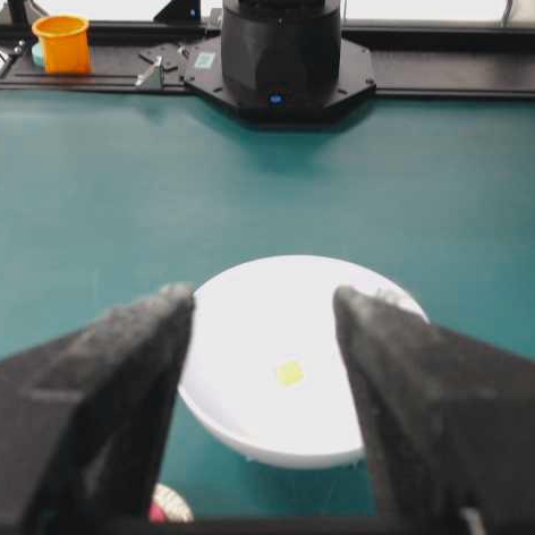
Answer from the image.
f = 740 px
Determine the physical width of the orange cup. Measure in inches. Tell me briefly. Probably around 2.4 in.
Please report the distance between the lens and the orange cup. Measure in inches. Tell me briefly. It's 32.4 in away.
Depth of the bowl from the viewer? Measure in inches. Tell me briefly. Around 18.7 in.
